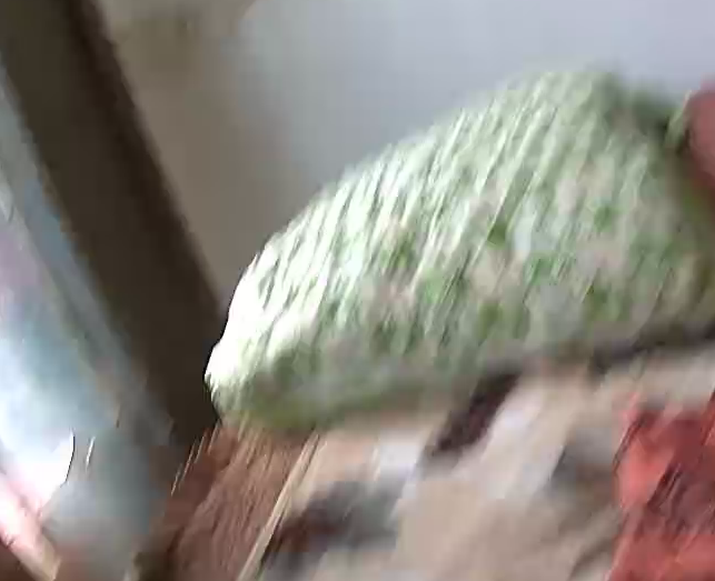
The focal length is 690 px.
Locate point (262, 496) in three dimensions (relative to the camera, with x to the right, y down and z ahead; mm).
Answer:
(-93, 189, 623)

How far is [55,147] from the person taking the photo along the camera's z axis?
1.032 metres

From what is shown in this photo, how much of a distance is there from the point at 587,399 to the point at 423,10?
27.27 inches

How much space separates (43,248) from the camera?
3.266 ft

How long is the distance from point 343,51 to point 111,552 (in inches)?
33.85

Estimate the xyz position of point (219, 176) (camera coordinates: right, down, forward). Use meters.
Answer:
(-0.259, -0.220, 1.248)

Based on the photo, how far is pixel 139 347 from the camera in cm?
112.5

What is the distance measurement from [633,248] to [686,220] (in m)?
0.071

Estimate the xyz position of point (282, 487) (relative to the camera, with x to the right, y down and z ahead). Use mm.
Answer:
(-73, 181, 624)

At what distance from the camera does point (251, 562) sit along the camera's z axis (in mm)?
535

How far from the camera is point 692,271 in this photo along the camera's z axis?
55.7cm

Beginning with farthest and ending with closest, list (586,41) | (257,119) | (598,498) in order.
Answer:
(257,119)
(586,41)
(598,498)

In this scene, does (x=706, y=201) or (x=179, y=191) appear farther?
(x=179, y=191)

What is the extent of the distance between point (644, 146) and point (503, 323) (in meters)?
0.251

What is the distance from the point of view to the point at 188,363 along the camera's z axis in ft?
3.959

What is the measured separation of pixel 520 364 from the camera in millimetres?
624

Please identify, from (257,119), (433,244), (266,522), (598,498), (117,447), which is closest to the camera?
(598,498)

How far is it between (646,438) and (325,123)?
0.829 m

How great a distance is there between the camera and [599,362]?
60.7 centimetres

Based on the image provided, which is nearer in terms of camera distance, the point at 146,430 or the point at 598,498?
the point at 598,498

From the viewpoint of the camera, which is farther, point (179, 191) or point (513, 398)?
point (179, 191)

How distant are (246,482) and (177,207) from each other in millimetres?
729

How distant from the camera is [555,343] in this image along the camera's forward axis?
60.1cm
